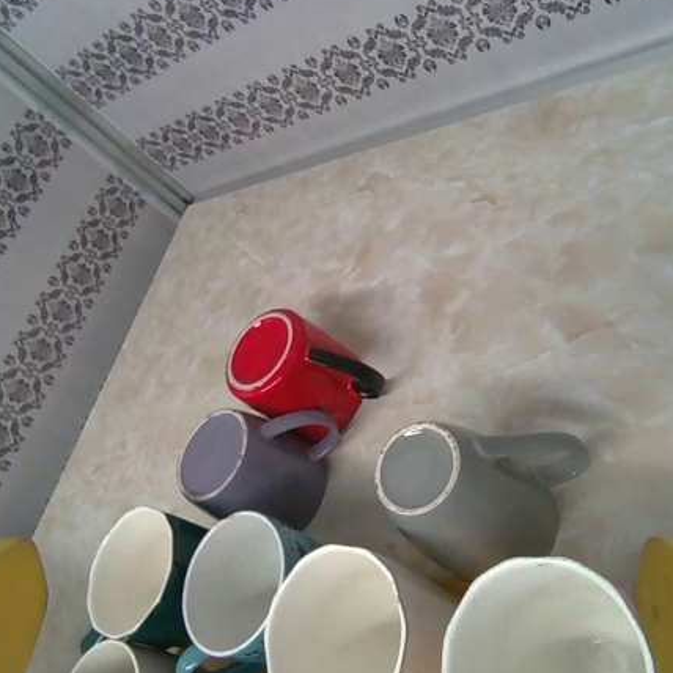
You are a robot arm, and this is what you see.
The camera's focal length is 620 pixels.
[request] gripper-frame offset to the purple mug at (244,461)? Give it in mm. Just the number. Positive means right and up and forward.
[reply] [-65, -198, 287]
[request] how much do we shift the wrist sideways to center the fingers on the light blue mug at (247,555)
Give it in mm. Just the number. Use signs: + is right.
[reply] -56
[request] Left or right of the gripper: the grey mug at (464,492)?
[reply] right
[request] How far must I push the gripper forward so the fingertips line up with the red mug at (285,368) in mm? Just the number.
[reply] 338
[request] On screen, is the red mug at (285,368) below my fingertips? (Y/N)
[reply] N
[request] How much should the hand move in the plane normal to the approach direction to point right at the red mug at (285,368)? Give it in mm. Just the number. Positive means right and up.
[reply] [-38, -152]
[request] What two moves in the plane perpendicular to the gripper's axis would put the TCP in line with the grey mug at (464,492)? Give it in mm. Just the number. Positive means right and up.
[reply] [65, -136]
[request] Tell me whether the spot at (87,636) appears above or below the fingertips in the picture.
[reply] below
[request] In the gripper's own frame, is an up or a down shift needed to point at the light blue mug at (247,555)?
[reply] down
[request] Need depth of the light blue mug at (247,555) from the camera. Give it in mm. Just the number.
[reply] 392
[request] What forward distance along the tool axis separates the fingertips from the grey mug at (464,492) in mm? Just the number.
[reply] 178
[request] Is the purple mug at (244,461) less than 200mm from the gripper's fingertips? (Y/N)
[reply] N
